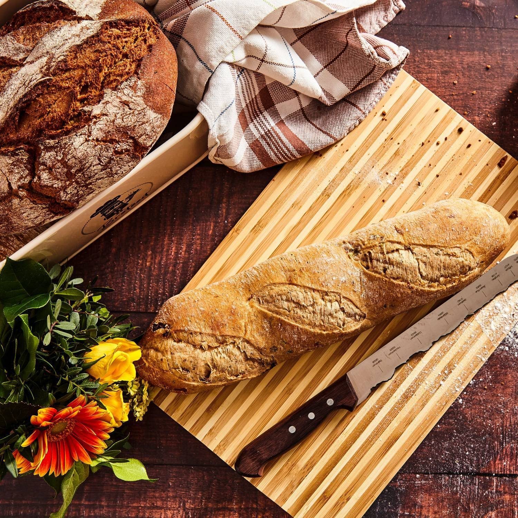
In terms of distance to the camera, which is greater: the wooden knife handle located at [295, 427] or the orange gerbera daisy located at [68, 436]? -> The wooden knife handle
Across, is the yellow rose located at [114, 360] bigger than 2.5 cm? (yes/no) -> Yes
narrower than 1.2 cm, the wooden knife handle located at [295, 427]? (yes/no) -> No
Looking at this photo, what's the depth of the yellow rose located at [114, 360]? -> 52.1 cm
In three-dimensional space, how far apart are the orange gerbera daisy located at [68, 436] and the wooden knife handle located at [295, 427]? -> 21.2 cm
